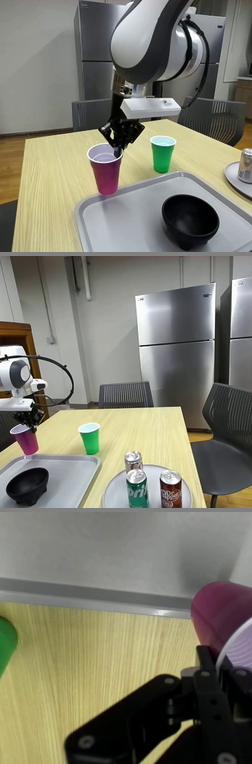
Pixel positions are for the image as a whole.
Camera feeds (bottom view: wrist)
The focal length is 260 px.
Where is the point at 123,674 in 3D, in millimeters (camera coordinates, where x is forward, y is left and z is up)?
(351, 2, -49)

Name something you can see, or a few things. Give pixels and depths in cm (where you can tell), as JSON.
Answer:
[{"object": "grey tray", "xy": [94, 554], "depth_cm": 27.0}, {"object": "magenta cup", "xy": [225, 605]}]

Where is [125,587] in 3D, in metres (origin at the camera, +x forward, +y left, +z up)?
(0.287, 0.000, 0.056)

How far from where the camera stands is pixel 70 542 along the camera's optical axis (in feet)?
0.87

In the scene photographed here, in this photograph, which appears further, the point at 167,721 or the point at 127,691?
the point at 127,691

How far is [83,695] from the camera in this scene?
0.37 meters

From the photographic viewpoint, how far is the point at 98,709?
385 mm

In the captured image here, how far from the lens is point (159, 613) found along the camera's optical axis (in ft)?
0.94

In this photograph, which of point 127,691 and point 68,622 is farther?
point 127,691

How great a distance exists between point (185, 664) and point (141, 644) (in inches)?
2.73

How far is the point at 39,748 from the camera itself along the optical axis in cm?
42.8

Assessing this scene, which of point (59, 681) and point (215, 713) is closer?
point (215, 713)

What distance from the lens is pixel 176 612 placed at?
28.5cm

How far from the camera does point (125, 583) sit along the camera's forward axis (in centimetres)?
28.5

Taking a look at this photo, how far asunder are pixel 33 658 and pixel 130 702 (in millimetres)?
263

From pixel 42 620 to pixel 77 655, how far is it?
0.06 meters

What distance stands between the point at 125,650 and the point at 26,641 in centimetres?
11.9

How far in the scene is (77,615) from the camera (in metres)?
0.31
